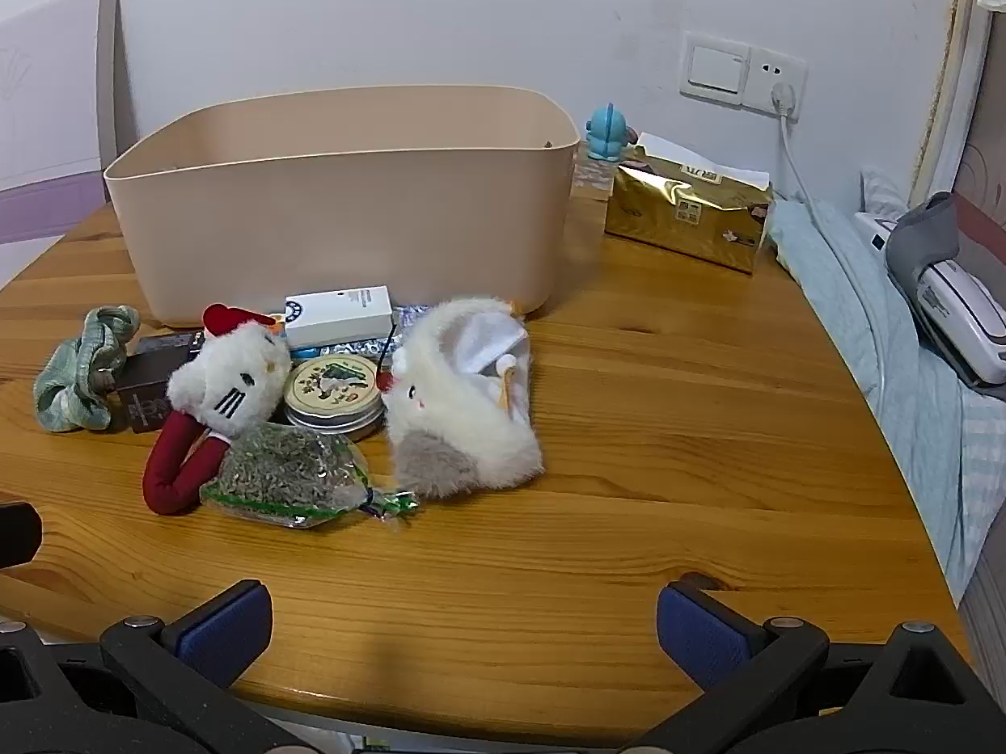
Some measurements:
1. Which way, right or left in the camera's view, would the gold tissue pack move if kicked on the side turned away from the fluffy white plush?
left
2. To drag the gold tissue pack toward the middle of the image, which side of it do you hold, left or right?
left
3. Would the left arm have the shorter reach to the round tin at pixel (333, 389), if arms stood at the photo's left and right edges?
yes
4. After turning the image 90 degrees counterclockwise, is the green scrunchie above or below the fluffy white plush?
below
